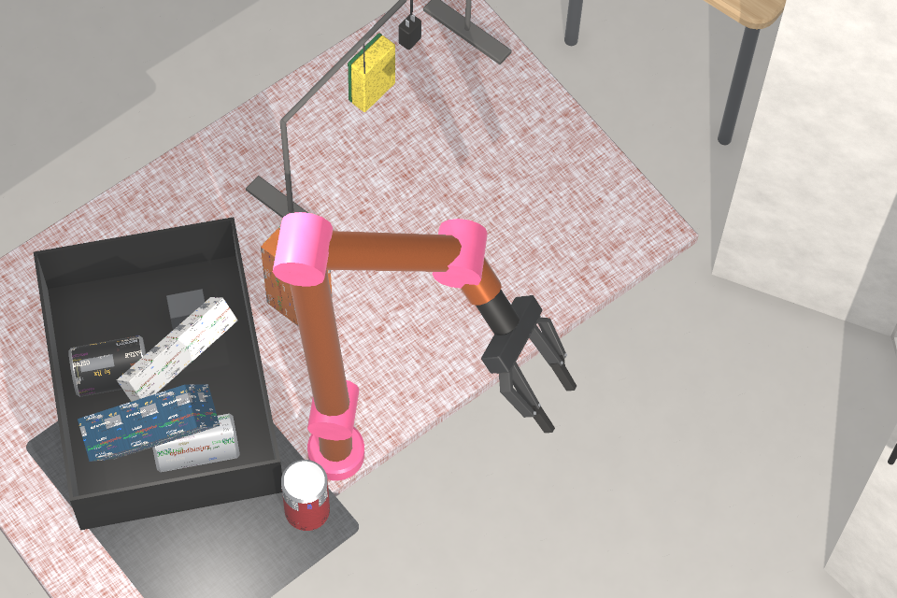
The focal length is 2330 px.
3D dist the point at column 78, row 297 to the can at pixel column 199, row 448: 0.3 m
the point at column 167, row 507 → the point at column 221, row 451 length: 0.1 m
estimated depth of the can at pixel column 199, row 448: 3.4 m
farther-by the point at column 735, row 206 vs the point at column 78, row 297: 0.7 m
